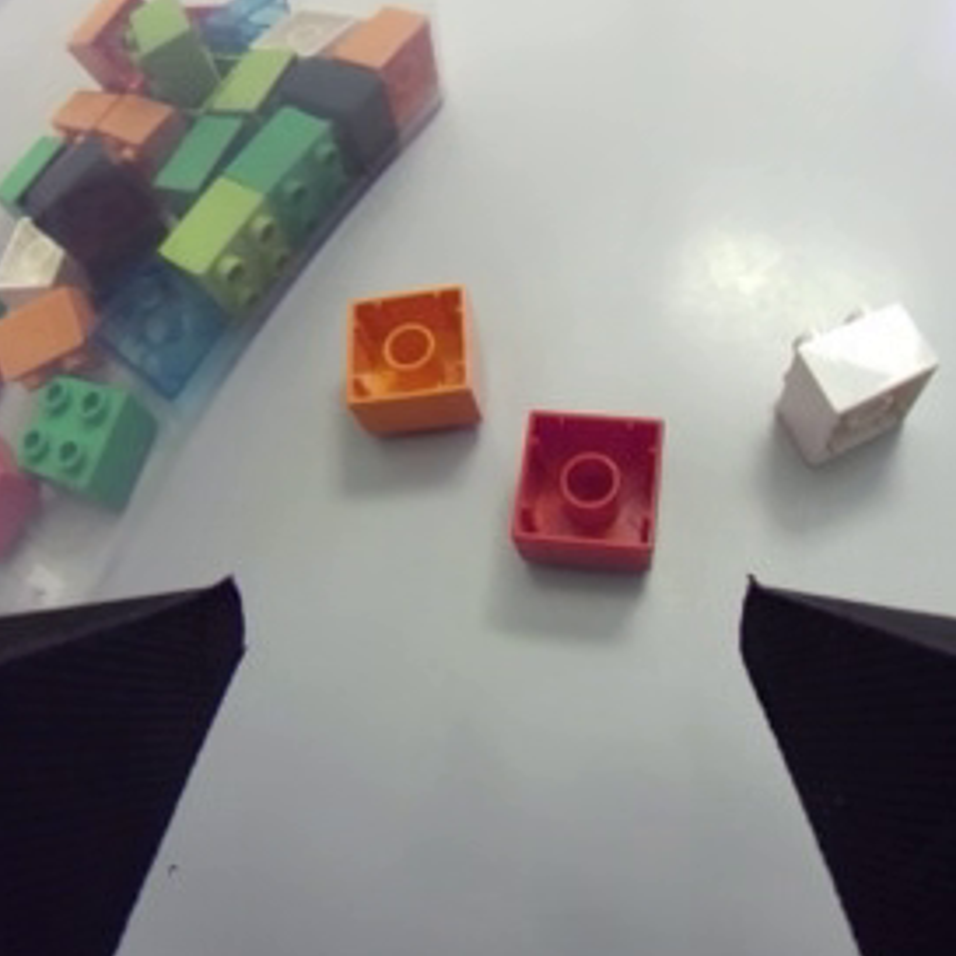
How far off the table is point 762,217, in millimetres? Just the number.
0

